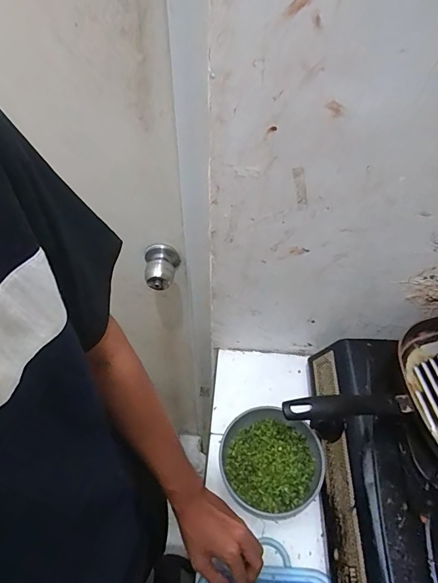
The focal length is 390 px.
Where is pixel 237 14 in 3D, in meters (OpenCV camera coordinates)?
(0.016, -0.242, 0.344)

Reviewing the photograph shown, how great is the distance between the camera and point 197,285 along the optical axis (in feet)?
2.445

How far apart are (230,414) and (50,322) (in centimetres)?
50.3

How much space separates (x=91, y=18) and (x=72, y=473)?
0.471 meters

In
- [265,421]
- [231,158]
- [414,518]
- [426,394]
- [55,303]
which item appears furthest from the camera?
[265,421]

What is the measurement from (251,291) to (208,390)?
460 millimetres

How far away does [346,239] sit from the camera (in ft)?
1.795

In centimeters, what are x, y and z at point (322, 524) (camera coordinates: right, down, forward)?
(15.9, 35.7, 60.2)

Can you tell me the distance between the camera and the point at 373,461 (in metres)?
0.564

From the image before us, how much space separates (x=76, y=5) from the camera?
42.8 cm

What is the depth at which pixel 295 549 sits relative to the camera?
1.941ft

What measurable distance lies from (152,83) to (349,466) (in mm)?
587

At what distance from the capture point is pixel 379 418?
59.5 cm

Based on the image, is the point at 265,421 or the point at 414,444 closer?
the point at 414,444

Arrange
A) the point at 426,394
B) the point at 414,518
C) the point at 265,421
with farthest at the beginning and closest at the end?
the point at 265,421
the point at 426,394
the point at 414,518

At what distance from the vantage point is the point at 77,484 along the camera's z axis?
1.140ft

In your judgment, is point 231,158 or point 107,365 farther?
point 231,158

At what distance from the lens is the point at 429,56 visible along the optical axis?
1.200 feet

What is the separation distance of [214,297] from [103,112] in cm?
32.6

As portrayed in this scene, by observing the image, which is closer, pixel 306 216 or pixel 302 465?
pixel 306 216

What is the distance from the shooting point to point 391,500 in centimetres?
52.7

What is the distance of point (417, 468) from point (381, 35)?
1.742ft

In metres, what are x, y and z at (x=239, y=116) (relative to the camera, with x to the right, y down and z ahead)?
(0.021, -0.186, 0.418)
